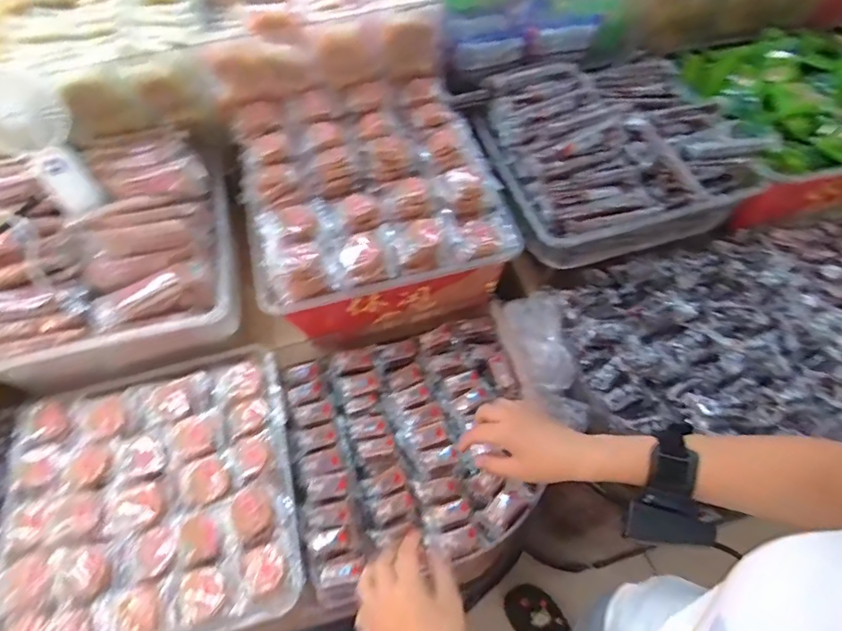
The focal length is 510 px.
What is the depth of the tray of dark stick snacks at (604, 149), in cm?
68.1
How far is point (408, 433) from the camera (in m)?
0.580
